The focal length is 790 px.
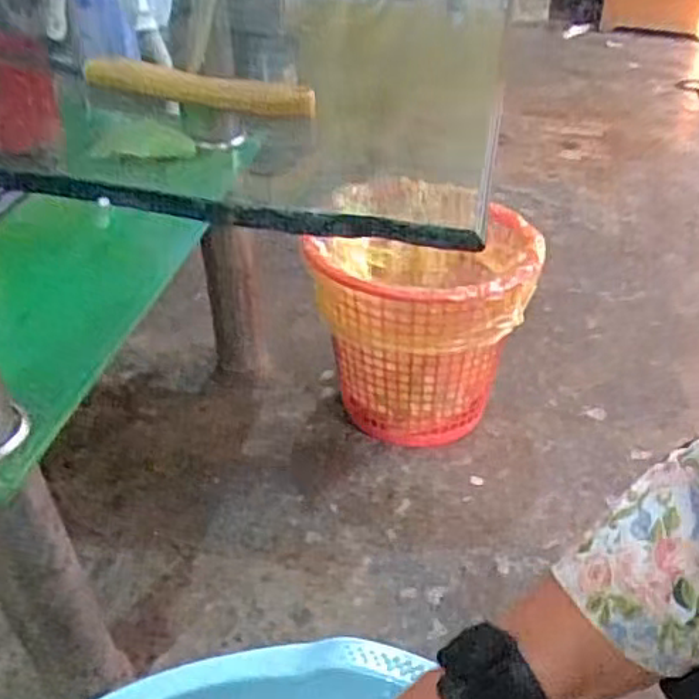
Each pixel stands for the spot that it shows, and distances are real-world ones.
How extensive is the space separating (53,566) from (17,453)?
0.353ft

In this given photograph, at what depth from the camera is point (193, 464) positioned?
35.61 inches

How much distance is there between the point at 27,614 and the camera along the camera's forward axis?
55.7cm

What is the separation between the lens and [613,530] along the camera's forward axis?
316 mm

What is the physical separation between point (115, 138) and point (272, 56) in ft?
6.95

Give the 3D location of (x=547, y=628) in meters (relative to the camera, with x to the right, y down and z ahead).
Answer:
(0.184, 0.259, 0.691)

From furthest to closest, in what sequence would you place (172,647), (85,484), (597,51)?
1. (597,51)
2. (85,484)
3. (172,647)

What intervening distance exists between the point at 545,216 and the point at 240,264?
725 mm

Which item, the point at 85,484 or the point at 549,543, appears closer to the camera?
the point at 549,543

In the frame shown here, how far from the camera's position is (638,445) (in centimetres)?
91.7

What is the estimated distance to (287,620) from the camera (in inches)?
27.85

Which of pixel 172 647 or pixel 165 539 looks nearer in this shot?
pixel 172 647

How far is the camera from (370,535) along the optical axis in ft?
2.62

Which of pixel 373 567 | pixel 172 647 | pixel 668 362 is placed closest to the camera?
pixel 172 647

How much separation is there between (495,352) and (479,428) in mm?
115

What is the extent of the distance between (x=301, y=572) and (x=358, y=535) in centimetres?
7.4

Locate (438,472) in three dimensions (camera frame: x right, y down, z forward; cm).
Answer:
(10.2, 14.2, 88.6)

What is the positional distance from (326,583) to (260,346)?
38.9 cm

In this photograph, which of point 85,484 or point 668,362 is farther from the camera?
point 668,362

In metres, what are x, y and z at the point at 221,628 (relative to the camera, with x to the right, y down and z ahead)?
(-0.115, 0.254, 0.702)

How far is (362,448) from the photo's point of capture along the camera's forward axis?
916 millimetres

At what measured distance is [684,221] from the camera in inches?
58.37

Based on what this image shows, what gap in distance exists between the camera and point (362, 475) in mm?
879
